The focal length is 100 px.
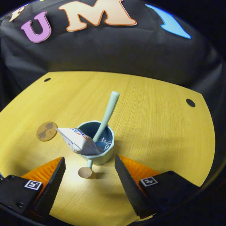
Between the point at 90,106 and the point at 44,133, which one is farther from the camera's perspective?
the point at 90,106

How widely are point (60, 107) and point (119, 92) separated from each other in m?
0.24

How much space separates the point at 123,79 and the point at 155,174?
470 millimetres

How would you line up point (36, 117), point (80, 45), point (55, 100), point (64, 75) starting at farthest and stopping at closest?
1. point (64, 75)
2. point (80, 45)
3. point (55, 100)
4. point (36, 117)

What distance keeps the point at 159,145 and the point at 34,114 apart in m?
0.47

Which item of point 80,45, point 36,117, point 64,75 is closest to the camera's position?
point 36,117

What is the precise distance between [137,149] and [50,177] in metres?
0.21

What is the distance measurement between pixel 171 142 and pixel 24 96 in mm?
754

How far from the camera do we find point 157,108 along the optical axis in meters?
0.33

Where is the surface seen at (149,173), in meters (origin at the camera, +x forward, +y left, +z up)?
(0.090, -0.047, -0.075)

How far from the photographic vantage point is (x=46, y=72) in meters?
0.61

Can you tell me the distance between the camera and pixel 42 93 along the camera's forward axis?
0.42m

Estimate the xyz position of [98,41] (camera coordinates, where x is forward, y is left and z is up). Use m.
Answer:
(0.401, 0.042, 0.428)

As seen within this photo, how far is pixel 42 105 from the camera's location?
1.184 feet

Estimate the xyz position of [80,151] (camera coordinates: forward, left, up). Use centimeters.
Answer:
(10.3, 3.5, -5.1)

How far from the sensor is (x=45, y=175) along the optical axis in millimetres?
68

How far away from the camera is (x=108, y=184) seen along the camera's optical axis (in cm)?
17.2

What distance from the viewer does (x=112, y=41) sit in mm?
393

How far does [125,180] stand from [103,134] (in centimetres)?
12.3

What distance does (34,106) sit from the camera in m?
0.36

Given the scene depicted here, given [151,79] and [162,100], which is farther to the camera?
[151,79]

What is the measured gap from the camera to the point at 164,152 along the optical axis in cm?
22.4

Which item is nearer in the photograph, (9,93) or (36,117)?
(36,117)
